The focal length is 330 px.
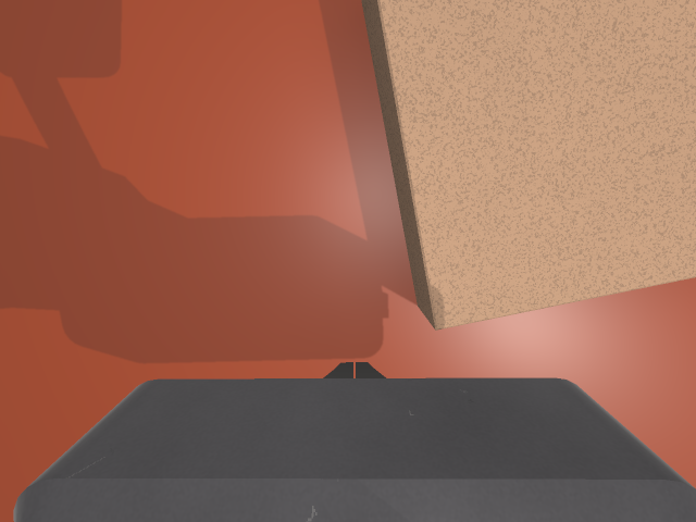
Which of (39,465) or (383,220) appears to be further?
(39,465)

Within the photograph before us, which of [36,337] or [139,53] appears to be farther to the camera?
[36,337]

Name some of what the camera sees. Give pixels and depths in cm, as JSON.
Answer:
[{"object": "box", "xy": [538, 148], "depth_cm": 12.6}]

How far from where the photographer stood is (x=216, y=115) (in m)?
0.157

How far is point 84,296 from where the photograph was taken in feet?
0.560

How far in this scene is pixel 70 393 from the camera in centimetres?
17.9

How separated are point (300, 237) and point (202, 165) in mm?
59

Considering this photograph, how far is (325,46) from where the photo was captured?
0.153 m

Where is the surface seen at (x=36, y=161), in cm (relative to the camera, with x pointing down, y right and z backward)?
(-4.9, -15.2, -16.0)

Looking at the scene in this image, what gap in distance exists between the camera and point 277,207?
16.4 centimetres

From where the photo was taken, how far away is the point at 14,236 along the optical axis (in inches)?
6.51

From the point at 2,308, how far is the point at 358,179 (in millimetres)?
198

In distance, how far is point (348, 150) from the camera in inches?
6.31

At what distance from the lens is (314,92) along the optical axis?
0.156 m

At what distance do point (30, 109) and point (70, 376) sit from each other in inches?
5.40

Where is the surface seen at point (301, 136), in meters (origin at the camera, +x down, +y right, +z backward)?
(-0.061, -0.023, -0.159)

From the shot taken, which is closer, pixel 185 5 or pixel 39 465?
pixel 185 5

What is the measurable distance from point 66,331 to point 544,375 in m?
0.260
